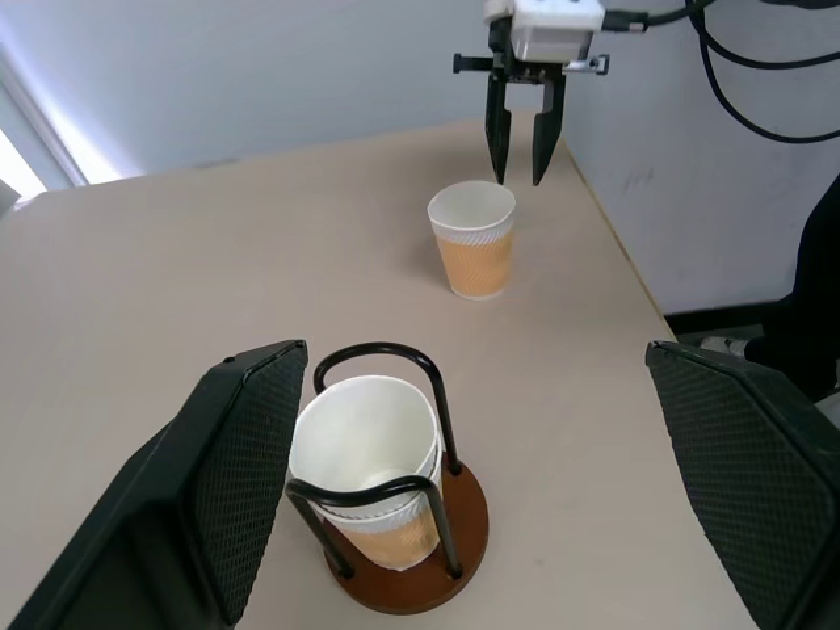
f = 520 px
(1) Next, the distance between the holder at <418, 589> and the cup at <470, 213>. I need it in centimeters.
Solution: About 27.7 cm
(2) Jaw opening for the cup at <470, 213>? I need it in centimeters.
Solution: About 5.7 cm
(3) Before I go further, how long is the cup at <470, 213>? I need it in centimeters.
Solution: About 9.5 cm
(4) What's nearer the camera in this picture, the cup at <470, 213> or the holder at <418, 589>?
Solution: The holder
